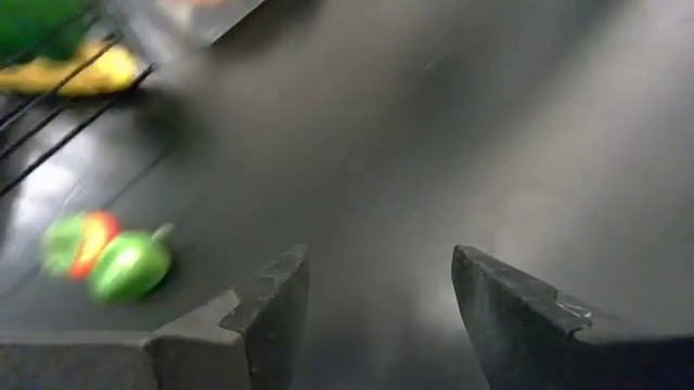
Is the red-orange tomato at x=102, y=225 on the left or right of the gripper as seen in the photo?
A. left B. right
A.
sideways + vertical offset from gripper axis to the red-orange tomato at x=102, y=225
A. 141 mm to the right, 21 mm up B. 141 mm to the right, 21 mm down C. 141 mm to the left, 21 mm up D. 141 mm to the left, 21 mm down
D.
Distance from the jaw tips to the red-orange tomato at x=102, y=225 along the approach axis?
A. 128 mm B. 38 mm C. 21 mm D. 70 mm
D.
